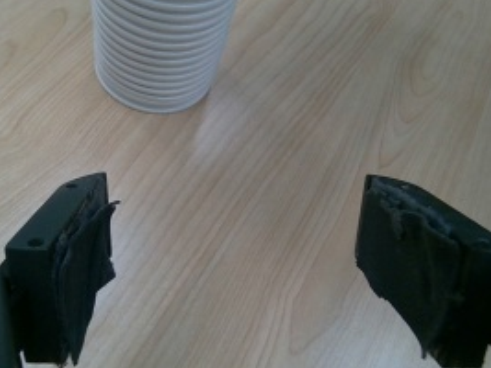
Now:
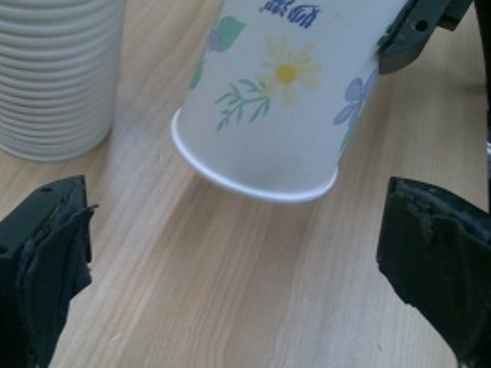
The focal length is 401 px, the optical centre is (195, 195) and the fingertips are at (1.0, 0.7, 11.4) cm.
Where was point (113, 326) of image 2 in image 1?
[195, 261]
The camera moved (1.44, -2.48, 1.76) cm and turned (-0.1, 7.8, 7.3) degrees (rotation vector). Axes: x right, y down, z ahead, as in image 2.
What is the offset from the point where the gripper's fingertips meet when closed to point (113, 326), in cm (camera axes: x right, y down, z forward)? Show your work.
Match in image 1: (195, 261)
Lens distortion: small
With the camera's turn undone = (195, 261) rotated by (0.1, -7.8, -7.3) degrees = (149, 264)
Disparity in y = 264 - 326 = -62 px
Pixels from centre = 264 - 195 = 69 px
Depth = (focal length × move down - pixels from centre × move ahead) / disparity = (401 × (-2.48) - 69 × 1.76) / (-62) = (-994.48 - 121.44) / (-62) = -1115.92 / (-62) = 18.0 cm
Right of the camera = (x - centre x) × depth / focal length = (113 - 195) × 18.0 / 401 = -3.7 cm
Down from the camera = (y - centre y) × depth / focal length = (326 - 195) × 18.0 / 401 = 5.9 cm
From the fingertips = (right, down, depth) - fingertips = (-3.7, 5.9, 18.0) - (1.0, 0.7, 11.4) = (-4.7, 5.2, 6.6) cm
Between the fingers? no
